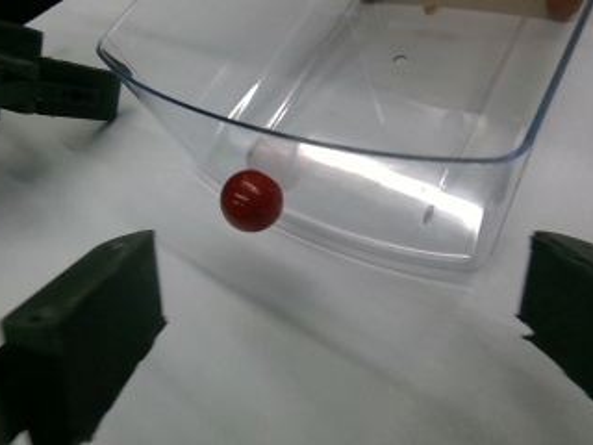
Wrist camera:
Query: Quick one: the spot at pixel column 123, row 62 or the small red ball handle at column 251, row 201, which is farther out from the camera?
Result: The spot at pixel column 123, row 62
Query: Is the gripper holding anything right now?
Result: No, the gripper's jaws are open and not holding anything.
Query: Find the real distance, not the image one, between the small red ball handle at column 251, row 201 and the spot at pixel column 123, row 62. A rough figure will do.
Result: Approximately 18 centimetres
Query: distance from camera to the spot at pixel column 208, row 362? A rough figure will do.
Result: Approximately 13 centimetres
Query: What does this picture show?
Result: A clear plastic container with a shiny red ball at its front sits on a pale surface, with dark gripper parts at the edges of the view.
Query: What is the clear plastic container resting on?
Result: A pale, whitish surface
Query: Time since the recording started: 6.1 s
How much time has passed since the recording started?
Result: 6.1 seconds have passed since the recording started.
